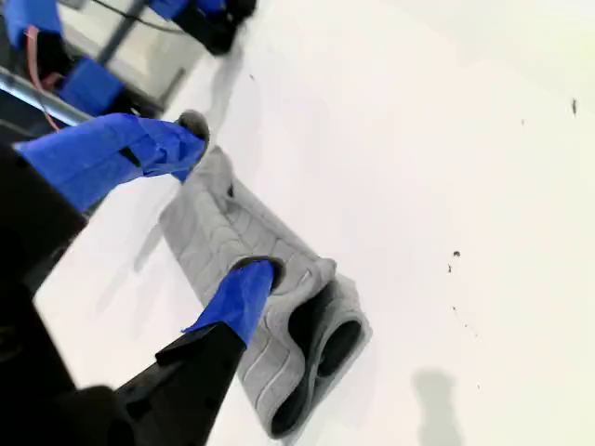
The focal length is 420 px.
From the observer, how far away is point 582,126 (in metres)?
0.190

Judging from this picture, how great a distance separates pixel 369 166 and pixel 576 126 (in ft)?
0.372

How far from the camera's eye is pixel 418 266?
220 millimetres

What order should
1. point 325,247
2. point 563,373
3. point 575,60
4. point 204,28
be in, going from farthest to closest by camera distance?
point 204,28, point 325,247, point 575,60, point 563,373

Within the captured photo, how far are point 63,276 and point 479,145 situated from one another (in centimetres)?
56.4

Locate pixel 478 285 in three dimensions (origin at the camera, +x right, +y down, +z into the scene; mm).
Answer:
(82, 29, 196)

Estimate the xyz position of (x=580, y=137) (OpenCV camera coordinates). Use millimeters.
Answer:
(125, -38, 188)

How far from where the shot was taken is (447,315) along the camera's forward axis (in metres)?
0.200

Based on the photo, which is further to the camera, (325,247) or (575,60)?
(325,247)

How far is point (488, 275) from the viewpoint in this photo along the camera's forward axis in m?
0.194

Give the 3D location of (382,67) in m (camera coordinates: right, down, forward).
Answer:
(0.058, -0.110, 0.299)

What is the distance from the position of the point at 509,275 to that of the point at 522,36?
133 mm

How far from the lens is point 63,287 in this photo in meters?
0.565

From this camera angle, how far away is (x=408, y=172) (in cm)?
24.7

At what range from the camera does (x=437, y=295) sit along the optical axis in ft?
0.680

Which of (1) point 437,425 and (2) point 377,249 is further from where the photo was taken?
(2) point 377,249

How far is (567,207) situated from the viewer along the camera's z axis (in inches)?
7.16

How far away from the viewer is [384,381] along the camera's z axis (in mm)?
209

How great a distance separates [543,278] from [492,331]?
3.1 cm

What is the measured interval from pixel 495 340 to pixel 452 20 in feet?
0.649

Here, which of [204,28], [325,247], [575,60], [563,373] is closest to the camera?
[563,373]

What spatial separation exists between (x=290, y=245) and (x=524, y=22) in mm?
189
